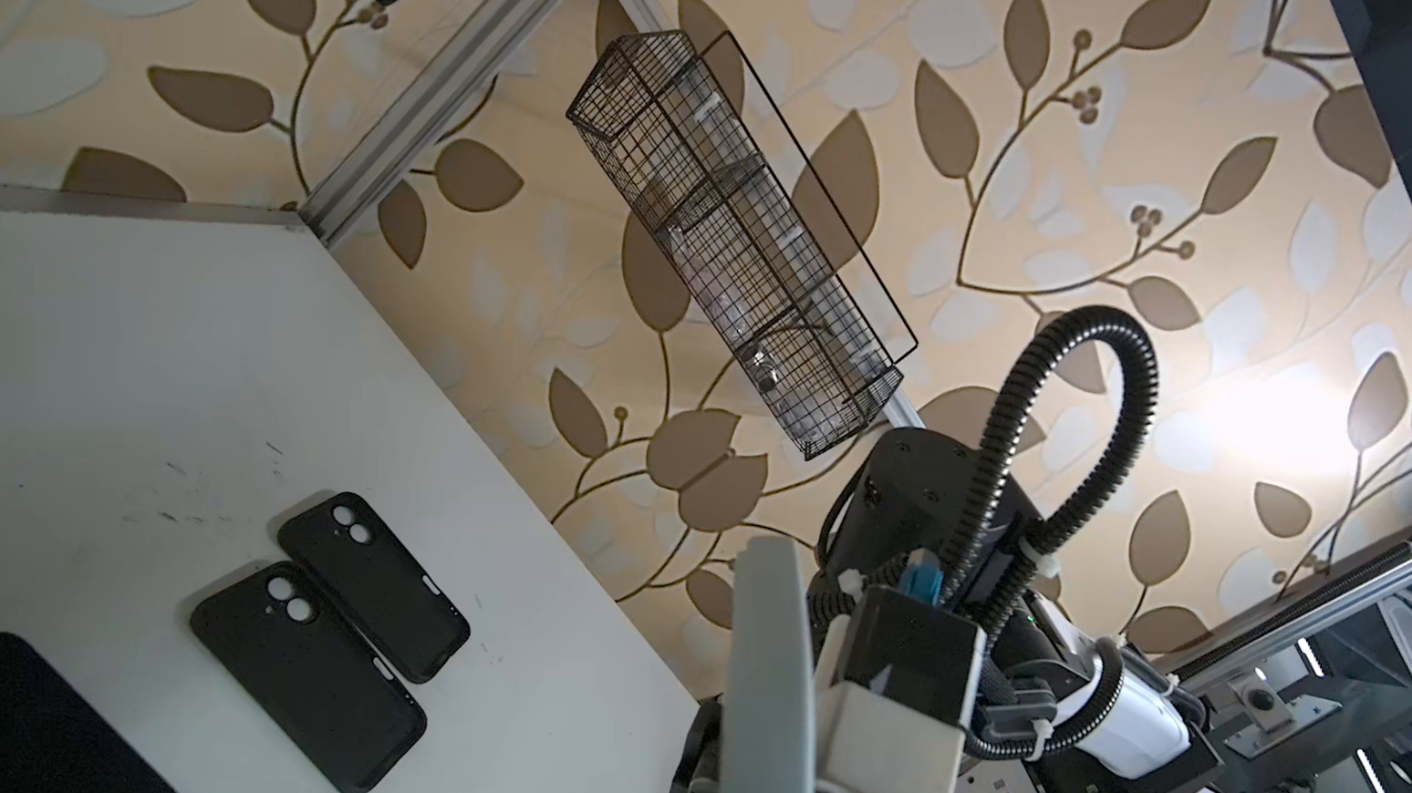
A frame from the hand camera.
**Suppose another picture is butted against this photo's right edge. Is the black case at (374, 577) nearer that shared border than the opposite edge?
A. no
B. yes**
A.

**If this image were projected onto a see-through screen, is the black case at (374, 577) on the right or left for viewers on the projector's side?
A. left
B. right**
A.

